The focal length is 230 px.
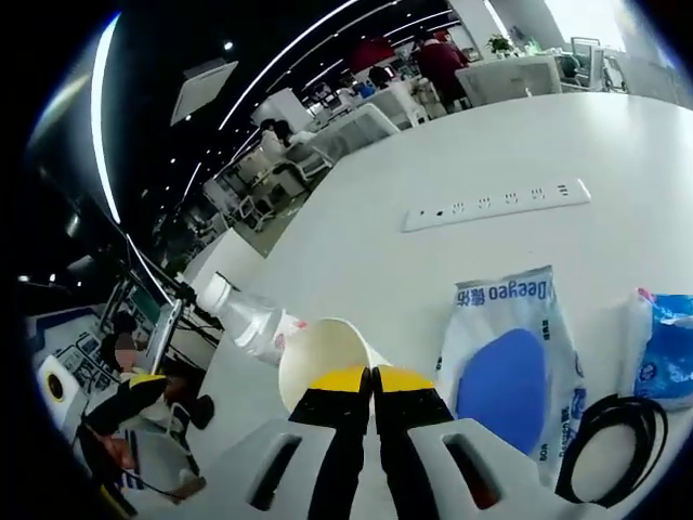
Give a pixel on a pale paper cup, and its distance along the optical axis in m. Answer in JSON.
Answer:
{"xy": [324, 355], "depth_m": 0.154}

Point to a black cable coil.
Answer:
(610,444)

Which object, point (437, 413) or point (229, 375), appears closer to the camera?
point (437, 413)

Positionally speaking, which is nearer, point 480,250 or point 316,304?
point 480,250

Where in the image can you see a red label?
[290,328]

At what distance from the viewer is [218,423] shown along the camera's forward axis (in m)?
0.309

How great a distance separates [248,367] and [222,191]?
18.959ft

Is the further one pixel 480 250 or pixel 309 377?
pixel 480 250

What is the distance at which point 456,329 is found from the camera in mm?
215

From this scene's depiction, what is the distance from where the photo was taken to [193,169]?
4.207m

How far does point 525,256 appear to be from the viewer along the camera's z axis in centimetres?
23.1

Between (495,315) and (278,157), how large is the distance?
12.199 feet

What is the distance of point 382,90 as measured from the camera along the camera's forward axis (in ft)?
6.092

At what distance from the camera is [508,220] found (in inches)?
10.95

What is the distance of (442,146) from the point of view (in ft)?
1.796

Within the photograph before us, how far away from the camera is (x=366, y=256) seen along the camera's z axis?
0.403m

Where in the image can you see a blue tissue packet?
(667,358)

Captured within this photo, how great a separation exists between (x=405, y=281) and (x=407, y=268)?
0.023 meters

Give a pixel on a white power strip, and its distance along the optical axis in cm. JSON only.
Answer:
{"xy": [498, 204], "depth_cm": 30.8}

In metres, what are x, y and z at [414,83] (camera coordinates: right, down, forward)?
(0.601, -2.234, 2.141)

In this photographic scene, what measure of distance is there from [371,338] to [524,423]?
208 mm

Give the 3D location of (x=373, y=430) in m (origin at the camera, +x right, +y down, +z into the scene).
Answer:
(0.008, 0.178, 0.198)
